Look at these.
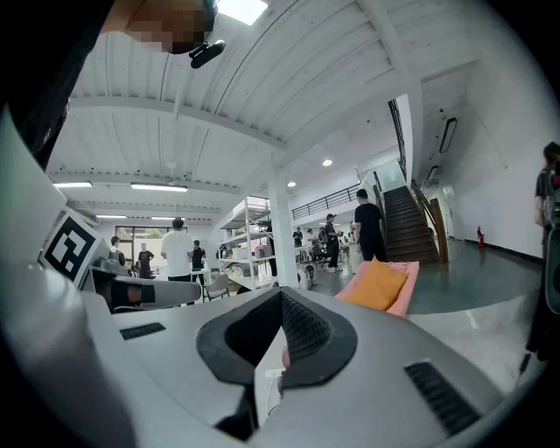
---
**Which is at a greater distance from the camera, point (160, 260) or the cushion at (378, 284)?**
Point (160, 260).

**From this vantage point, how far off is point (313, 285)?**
Approximately 8.1 feet.

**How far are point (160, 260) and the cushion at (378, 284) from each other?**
Approximately 18.8 feet.

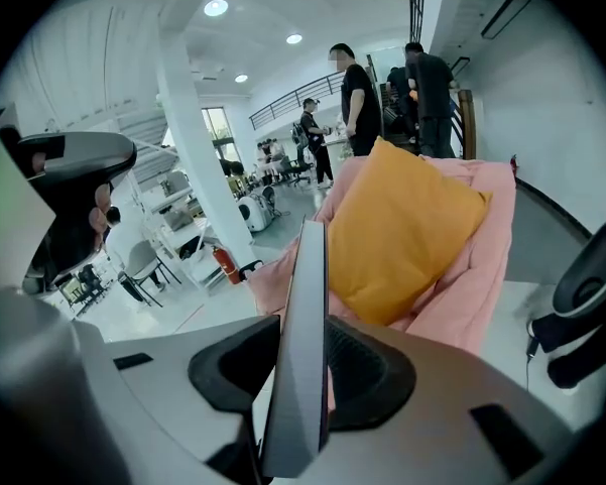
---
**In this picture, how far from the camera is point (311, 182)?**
Approximately 11.9 feet.

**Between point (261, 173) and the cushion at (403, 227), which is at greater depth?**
Point (261, 173).

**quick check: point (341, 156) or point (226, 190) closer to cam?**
Point (226, 190).

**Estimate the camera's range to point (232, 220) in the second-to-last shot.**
Approximately 8.5 feet.

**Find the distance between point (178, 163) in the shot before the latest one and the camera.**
Approximately 6.5 feet.

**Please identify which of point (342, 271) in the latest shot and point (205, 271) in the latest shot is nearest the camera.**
Point (342, 271) in the latest shot.

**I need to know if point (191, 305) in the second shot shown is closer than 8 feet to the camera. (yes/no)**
Yes.

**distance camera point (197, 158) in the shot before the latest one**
Approximately 6.7 feet.

